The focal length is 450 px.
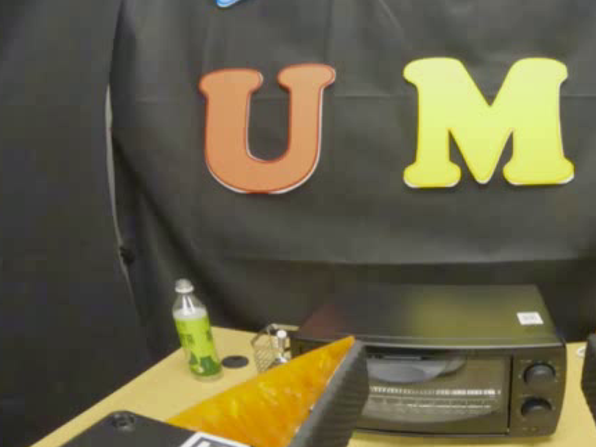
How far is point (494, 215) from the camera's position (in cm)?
80.6

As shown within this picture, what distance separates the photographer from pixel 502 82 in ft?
2.65

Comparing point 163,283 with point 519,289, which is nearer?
point 519,289

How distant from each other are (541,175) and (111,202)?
97.3 cm

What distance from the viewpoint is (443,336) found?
48.2cm

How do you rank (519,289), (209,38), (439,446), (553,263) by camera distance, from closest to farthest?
(439,446), (519,289), (553,263), (209,38)

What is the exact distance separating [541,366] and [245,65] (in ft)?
2.94

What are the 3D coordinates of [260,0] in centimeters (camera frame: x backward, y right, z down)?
(-96.6, -13.4, -58.4)

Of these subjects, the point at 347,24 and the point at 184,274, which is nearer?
the point at 347,24

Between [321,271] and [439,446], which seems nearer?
[439,446]

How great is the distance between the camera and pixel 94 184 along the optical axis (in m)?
1.00

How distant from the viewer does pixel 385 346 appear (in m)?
0.48

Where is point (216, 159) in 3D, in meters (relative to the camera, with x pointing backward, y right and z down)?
(-0.996, -0.188, -0.152)

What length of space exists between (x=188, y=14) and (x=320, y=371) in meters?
1.13

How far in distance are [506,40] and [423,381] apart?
2.580 ft

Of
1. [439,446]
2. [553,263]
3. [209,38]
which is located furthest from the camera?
[209,38]

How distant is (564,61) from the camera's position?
762mm

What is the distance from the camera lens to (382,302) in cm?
61.5

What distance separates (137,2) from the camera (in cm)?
102.1

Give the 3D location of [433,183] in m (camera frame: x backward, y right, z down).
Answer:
(-0.847, 0.261, -0.089)

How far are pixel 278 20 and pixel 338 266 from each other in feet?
2.09

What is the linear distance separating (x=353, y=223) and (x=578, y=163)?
47.2 centimetres

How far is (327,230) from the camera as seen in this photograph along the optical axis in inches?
36.04
